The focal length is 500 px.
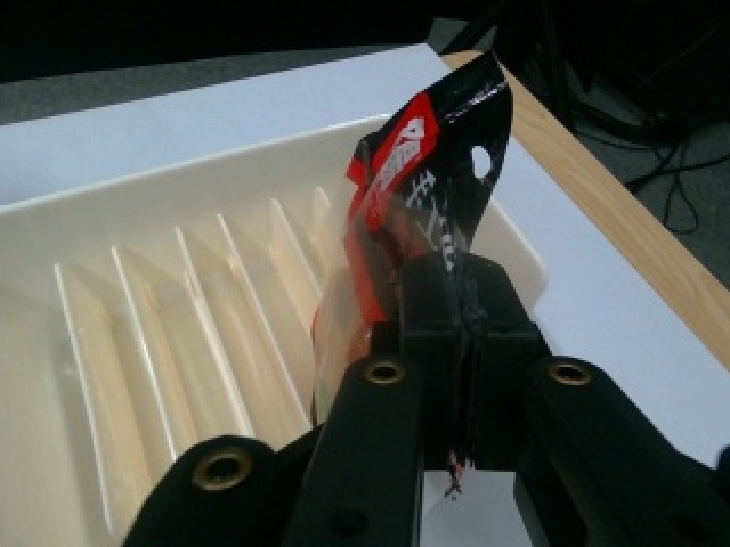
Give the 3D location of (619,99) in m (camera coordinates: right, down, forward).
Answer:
(0.811, -0.556, 1.521)

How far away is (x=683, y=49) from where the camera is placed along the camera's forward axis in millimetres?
1162

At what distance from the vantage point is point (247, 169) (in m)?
0.252

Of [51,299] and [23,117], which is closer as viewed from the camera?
[51,299]

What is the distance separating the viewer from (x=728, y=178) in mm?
1373

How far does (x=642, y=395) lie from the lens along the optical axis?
0.287m

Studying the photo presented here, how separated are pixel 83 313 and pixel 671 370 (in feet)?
1.107

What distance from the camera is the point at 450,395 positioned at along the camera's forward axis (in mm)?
81

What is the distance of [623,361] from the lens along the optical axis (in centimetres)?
29.9

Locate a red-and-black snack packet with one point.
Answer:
(418,194)

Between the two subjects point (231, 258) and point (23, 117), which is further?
point (23, 117)

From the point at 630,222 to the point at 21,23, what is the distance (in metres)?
1.191

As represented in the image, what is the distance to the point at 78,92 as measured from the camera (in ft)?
3.794

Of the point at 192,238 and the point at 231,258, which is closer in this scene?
the point at 192,238

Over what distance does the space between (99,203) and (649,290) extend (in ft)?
1.097

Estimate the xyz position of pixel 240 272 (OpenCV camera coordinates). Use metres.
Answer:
(-0.071, -0.001, 0.291)

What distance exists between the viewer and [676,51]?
1179 mm

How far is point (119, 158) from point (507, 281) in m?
0.338
